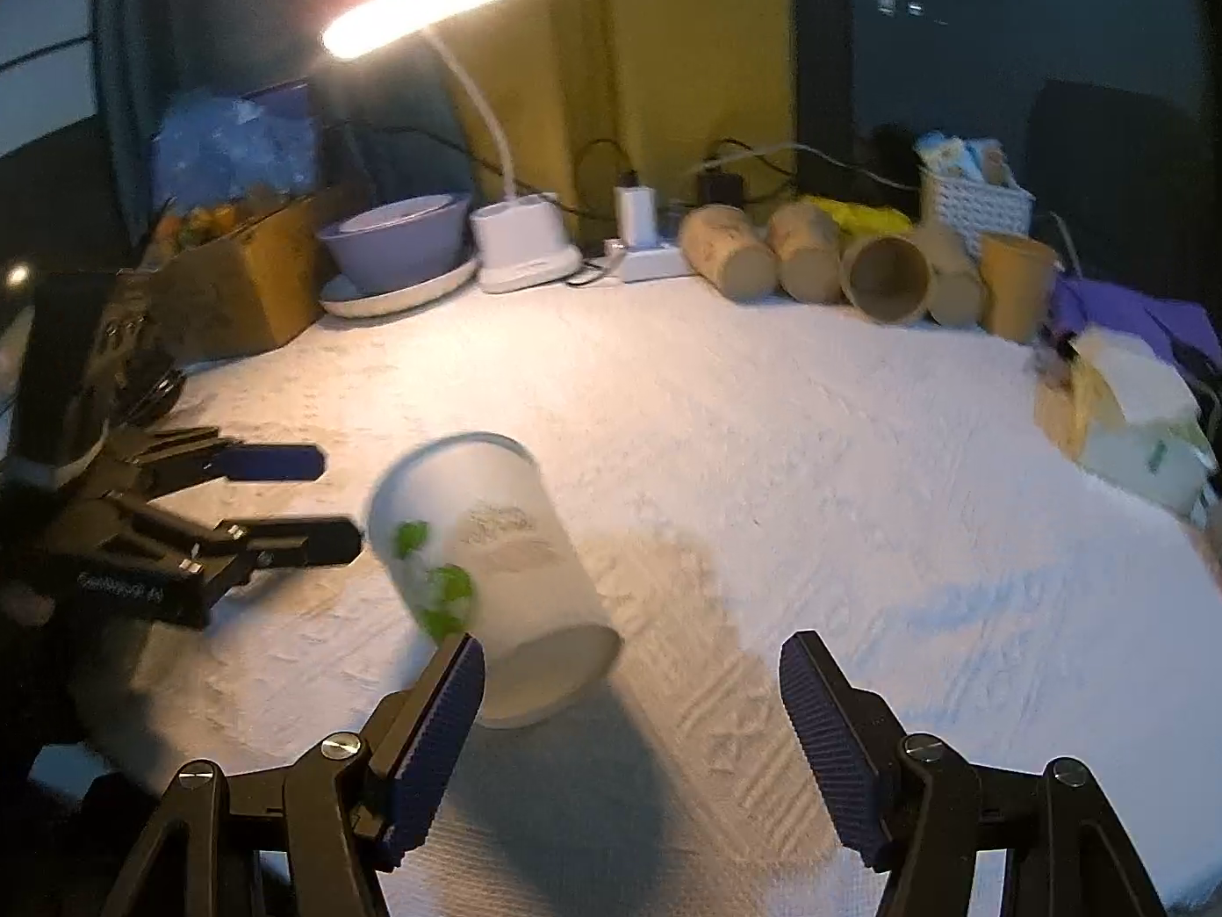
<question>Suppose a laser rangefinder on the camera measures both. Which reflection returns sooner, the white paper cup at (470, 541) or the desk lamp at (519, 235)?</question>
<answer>the white paper cup</answer>
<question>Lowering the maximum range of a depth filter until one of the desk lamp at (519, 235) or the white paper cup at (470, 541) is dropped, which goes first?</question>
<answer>the desk lamp</answer>
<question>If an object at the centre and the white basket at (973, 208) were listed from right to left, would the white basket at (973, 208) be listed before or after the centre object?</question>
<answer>before</answer>
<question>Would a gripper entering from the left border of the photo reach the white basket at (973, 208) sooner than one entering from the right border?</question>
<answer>no</answer>
